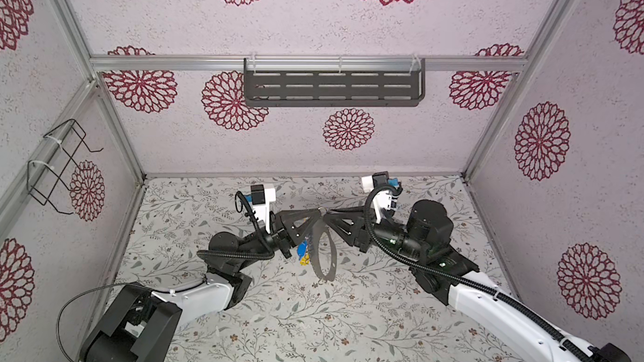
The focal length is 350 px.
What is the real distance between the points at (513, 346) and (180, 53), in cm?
97.4
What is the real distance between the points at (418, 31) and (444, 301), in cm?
70.0
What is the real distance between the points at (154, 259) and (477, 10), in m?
1.09
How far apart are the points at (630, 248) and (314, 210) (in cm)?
63.9
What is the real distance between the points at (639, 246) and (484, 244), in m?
0.39
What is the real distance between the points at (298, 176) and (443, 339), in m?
0.68
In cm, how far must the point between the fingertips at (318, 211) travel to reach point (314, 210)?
1.1
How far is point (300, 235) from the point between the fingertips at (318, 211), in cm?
6.1
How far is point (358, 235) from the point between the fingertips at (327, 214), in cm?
8.7
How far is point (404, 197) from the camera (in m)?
1.18
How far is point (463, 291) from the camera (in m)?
0.54
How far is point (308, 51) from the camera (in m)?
0.94
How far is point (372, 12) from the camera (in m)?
0.87
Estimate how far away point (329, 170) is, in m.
1.28
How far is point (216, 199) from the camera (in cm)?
117.5
